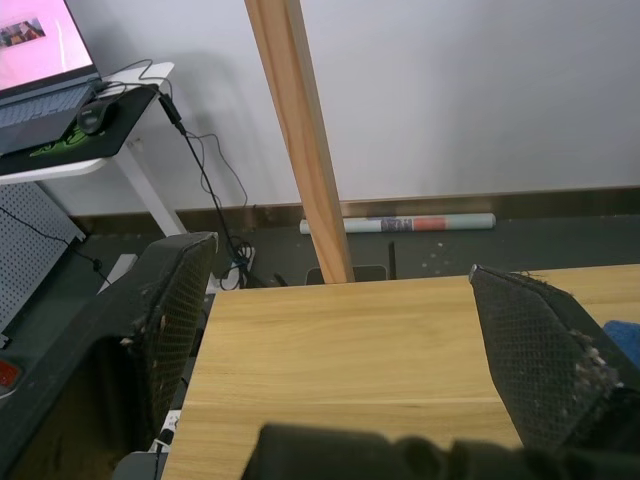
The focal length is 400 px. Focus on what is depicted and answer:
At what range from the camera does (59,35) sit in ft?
2.66

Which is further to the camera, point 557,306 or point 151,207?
point 151,207

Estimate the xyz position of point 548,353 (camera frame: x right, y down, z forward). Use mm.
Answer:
(42, 20, 71)

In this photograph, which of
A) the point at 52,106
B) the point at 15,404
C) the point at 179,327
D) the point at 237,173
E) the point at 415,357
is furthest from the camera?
the point at 237,173

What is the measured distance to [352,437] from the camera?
2.10 inches

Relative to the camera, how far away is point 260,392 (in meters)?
0.33

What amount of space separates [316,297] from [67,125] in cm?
67.5

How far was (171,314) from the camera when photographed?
69 millimetres

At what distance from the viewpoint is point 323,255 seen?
0.39m

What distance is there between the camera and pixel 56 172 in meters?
0.71

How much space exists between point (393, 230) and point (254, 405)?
40.36 inches

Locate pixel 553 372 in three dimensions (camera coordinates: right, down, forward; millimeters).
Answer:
(42, 23, 69)

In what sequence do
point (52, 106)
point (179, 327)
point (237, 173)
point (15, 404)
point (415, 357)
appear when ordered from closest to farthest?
1. point (15, 404)
2. point (179, 327)
3. point (415, 357)
4. point (52, 106)
5. point (237, 173)

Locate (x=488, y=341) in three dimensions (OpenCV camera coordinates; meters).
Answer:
(0.040, 0.023, 0.092)

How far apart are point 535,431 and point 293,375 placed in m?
0.27

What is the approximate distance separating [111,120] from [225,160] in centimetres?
44.0

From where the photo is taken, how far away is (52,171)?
2.334ft

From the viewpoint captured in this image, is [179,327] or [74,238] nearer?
[179,327]

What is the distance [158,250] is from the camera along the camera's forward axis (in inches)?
3.12

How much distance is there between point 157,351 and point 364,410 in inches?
9.97

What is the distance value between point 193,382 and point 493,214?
111.6cm

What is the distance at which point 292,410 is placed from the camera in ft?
1.00

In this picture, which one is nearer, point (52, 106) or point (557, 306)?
point (557, 306)
